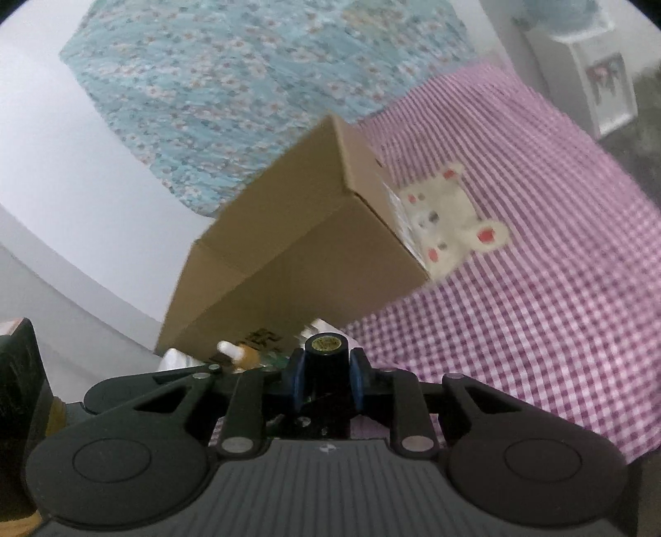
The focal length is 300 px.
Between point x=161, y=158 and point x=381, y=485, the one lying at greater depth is point x=161, y=158.
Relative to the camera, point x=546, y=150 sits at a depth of 22.0 centimeters.
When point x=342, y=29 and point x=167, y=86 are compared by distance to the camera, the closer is point x=342, y=29.
